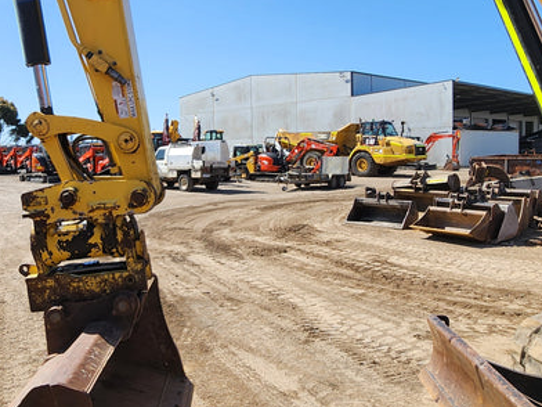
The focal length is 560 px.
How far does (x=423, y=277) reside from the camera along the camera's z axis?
7755 millimetres

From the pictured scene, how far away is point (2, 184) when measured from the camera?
2707 cm

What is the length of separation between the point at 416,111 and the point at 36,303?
43963 millimetres

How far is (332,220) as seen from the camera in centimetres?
1322

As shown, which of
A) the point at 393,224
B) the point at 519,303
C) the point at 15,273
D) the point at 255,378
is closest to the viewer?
the point at 255,378

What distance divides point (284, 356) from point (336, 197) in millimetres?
14355

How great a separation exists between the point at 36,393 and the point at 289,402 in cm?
236

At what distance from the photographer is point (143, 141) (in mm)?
2927

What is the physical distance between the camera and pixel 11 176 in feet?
115

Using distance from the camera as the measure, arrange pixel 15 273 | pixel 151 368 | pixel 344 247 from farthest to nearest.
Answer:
pixel 344 247
pixel 15 273
pixel 151 368

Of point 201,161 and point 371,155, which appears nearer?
point 201,161

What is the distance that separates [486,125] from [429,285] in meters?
57.7

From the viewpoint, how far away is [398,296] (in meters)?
6.81

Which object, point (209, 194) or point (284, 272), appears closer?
point (284, 272)

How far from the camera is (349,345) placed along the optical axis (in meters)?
5.22

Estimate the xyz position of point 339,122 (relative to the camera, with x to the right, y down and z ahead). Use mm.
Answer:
(5755, -6970, 47547)

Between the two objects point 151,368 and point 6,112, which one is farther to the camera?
point 6,112

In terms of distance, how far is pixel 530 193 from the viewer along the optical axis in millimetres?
11196

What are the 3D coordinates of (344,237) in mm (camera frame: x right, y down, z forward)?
(1421, 639, 10965)

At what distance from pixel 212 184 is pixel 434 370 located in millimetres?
19252

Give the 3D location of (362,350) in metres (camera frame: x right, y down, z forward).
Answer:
(0.81, 1.30, 5.07)

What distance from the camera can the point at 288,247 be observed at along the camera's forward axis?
33.3ft

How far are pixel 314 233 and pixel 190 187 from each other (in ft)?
40.4
